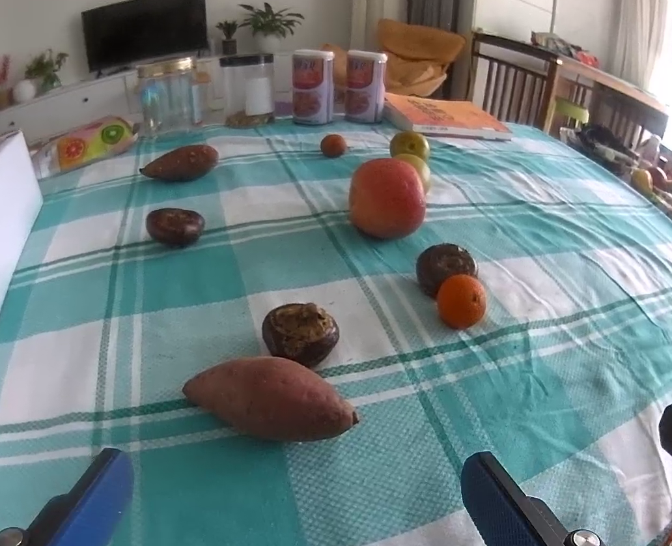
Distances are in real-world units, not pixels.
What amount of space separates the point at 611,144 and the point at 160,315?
110.6 centimetres

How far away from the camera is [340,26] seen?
103.69 inches

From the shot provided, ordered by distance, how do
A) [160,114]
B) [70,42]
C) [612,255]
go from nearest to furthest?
[612,255] → [160,114] → [70,42]

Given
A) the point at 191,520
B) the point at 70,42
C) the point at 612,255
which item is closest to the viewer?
the point at 191,520

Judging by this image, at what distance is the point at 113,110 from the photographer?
230.1 centimetres

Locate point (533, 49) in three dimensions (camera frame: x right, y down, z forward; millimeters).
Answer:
(1069, -1230, 1732)

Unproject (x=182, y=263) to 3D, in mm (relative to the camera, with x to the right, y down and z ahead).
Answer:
(-118, -10, 297)

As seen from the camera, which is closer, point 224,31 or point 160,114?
point 160,114

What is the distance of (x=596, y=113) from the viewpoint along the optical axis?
8.748 feet

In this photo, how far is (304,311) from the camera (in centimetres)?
21.8

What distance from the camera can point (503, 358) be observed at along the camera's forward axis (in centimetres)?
23.7

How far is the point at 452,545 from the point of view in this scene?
5.62 inches

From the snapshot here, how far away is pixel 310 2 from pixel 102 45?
4.857ft

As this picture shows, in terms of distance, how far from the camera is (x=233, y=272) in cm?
29.0

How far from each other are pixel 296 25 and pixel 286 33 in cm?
11.0

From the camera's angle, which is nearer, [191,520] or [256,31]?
[191,520]

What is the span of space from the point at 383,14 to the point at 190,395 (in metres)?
2.898

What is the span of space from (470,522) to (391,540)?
1.52 inches

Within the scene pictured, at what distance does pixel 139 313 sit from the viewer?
0.249 m

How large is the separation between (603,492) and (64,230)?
19.18 inches

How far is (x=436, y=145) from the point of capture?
0.566 meters

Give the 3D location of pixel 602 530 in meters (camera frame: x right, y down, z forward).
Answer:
(0.147, 0.125, 0.145)

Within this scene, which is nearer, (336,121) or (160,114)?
(160,114)
